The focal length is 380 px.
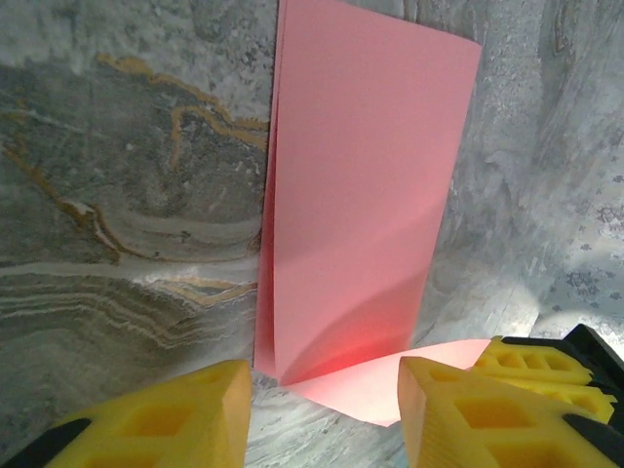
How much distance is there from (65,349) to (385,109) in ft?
0.328

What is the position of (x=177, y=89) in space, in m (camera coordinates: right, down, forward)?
(-0.025, -0.026, 0.068)

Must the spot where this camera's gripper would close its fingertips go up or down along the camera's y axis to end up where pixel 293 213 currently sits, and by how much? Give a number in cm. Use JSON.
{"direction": "up", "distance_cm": 4.1}

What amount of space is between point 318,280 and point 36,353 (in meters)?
0.075

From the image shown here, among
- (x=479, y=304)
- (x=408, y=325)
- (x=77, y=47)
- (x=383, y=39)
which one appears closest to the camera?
(x=77, y=47)

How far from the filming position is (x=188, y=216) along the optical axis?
80 mm

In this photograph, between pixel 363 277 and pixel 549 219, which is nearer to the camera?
pixel 363 277

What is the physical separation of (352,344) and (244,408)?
3.10 inches

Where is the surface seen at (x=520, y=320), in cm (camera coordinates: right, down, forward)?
(26.0, 10.9, 48.5)

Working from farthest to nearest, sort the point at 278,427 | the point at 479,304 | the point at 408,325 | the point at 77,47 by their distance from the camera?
the point at 479,304 > the point at 408,325 > the point at 278,427 > the point at 77,47

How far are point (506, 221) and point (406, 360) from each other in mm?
208

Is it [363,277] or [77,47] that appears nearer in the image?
[77,47]

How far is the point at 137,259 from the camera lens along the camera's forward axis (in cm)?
7.5

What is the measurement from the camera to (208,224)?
84 mm

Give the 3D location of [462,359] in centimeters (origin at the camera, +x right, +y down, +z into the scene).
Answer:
(6.7, 5.7, 17.4)

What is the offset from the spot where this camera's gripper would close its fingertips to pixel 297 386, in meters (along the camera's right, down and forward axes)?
(-0.008, 0.021, 0.047)

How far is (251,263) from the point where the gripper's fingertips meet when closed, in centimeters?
3.3

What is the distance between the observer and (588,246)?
2.045ft

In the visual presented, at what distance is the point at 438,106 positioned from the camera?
0.444 ft

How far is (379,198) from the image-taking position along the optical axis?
5.13 inches

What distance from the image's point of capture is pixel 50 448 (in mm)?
57

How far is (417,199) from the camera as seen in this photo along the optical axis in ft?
0.496

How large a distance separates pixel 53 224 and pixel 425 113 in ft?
0.372

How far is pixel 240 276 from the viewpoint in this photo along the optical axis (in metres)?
0.098

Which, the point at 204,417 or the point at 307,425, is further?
the point at 307,425

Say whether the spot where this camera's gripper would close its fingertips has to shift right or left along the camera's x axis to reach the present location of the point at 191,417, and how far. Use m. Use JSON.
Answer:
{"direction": "left", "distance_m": 0.023}

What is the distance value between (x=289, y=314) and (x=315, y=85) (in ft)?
0.219
